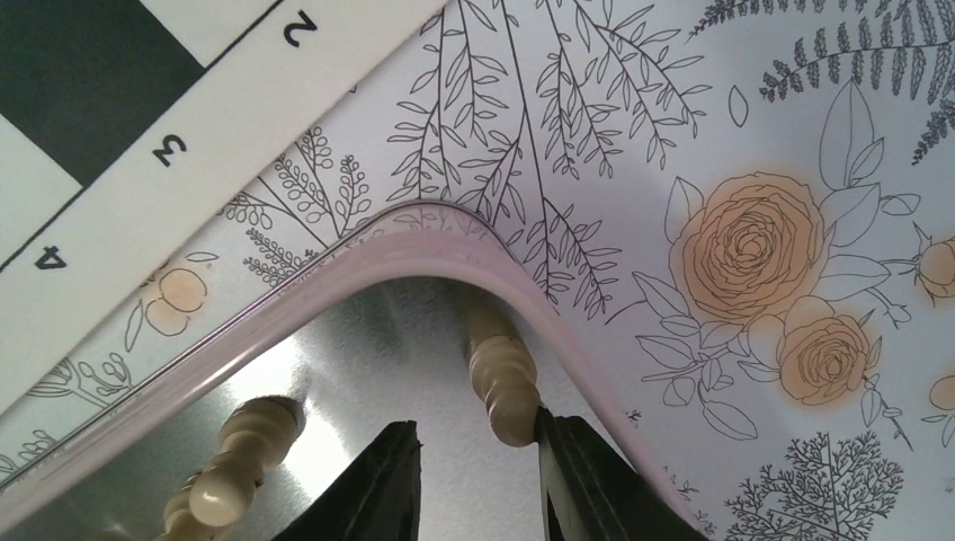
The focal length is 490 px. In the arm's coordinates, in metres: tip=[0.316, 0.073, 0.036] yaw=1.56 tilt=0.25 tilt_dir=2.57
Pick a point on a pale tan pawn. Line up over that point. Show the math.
Pale tan pawn: at (260, 428)
Where the gripper would land: (475, 385)
Gap right in the image ≈ -0.049 m
Gap up in the image ≈ -0.002 m
Image right, in the arm's axes = (cos(yaw), sin(yaw)) = (cos(1.56), sin(1.56)) = (0.011, 1.000)
Image up, in the arm's axes = (-sin(yaw), cos(yaw)) = (-1.000, 0.011)
Move = gap right × image right + gap up × image up = -0.049 × (0.011, 1.000) + (-0.002) × (-1.000, 0.011) = (0.001, -0.049) m
Goal = tip + move = (0.316, 0.073) + (0.001, -0.049) = (0.317, 0.024) m
Distance to move = √(0.001² + (-0.049)²) = 0.049 m
Lined up already (within 0.02 m)? 0.049 ≥ 0.02, so no
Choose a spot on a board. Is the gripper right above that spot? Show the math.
Board: at (157, 90)
Where the gripper would land: (475, 385)
Gap right in the image ≈ -0.065 m
Gap up in the image ≈ 0.071 m
Image right, in the arm's axes = (cos(yaw), sin(yaw)) = (cos(1.56), sin(1.56)) = (0.011, 1.000)
Image up, in the arm's axes = (-sin(yaw), cos(yaw)) = (-1.000, 0.011)
Move = gap right × image right + gap up × image up = -0.065 × (0.011, 1.000) + 0.071 × (-1.000, 0.011) = (-0.072, -0.064) m
Goal = tip + move = (0.316, 0.073) + (-0.072, -0.064) = (0.244, 0.009) m
Distance to move = √((-0.072)² + (-0.064)²) = 0.096 m
Lined up (within 0.02 m)? 0.096 ≥ 0.02, so no
